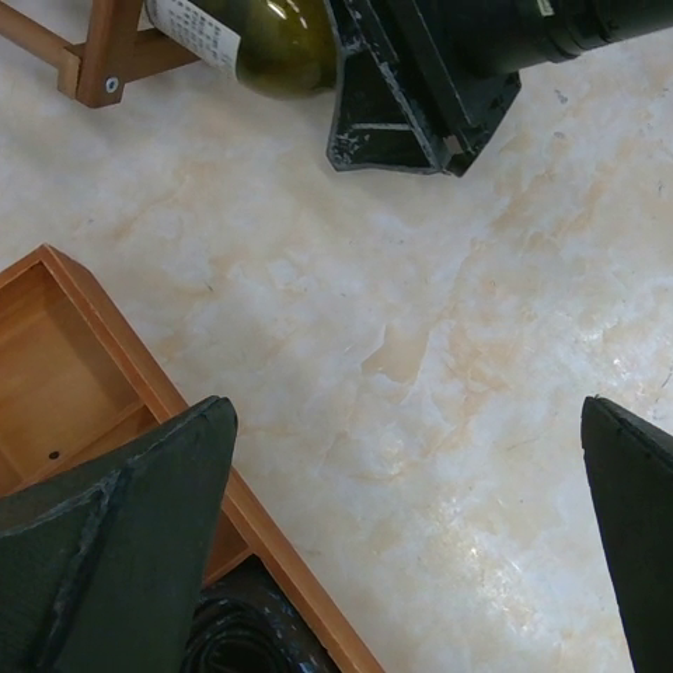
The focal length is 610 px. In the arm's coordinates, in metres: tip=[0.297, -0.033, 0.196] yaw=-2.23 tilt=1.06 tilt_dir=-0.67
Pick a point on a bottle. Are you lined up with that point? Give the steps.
Bottle: at (261, 38)
Spot straight below the gripper: (402, 436)
Error right in the image ≈ -0.062 m
Error up in the image ≈ 0.168 m
Image right, in the arm's axes = (cos(yaw), sin(yaw)) = (cos(-2.23), sin(-2.23)) = (-0.612, -0.790)
Image up, in the arm's axes = (-sin(yaw), cos(yaw)) = (0.790, -0.612)
Move = error right * image right + error up * image up = -0.062 * (-0.612, -0.790) + 0.168 * (0.790, -0.612) = (0.171, -0.054) m
New position = tip + move = (0.297, -0.033) + (0.171, -0.054) = (0.468, -0.087) m
Length of the move = sqrt(0.171^2 + (-0.054)^2) = 0.179 m
Lined up (within 0.02 m)? 0.179 >= 0.02, so no
